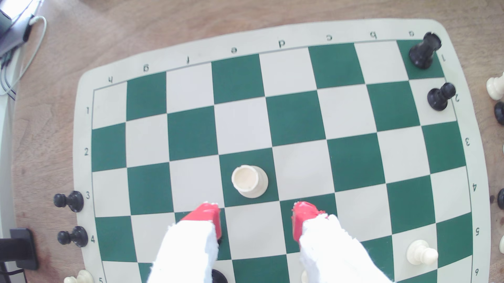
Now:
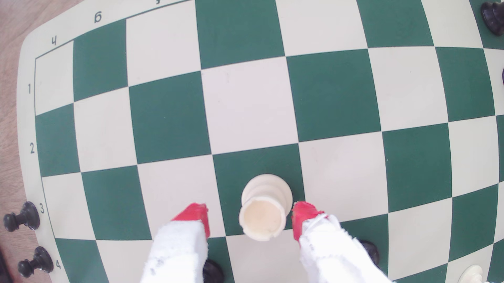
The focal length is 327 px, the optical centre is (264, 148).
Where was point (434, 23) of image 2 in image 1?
[366, 68]
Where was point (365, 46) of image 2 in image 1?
[315, 88]
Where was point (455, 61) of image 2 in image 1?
[382, 92]
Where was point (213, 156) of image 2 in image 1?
[219, 155]
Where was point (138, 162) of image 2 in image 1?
[170, 160]
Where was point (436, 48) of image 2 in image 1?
[367, 85]
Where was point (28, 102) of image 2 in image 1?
[85, 119]
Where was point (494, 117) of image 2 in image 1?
[419, 127]
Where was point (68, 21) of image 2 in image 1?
[122, 66]
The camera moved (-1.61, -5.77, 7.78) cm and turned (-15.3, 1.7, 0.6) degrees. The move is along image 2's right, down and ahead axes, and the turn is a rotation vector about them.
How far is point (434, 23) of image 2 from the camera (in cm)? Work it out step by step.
Same point in image 1: (366, 68)
Lens distortion: too large to triangulate
Depth ≈ 13.0 cm
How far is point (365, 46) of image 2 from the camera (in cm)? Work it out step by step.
Same point in image 1: (315, 88)
Lens distortion: too large to triangulate
Depth ≈ 13.4 cm
